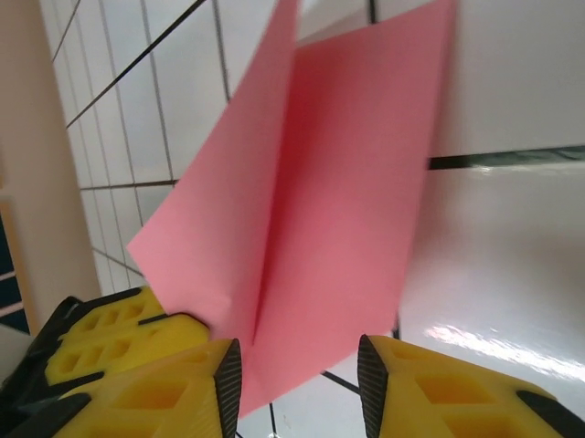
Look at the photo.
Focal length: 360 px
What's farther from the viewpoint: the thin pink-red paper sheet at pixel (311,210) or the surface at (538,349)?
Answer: the thin pink-red paper sheet at pixel (311,210)
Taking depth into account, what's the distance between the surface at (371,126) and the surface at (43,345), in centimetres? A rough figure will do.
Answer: 17 cm
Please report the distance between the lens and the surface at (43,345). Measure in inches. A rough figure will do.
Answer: 6 in
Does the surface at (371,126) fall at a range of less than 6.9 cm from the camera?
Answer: no
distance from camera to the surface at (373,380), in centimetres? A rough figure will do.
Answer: 8 cm
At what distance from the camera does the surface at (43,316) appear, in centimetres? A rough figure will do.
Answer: 61 cm
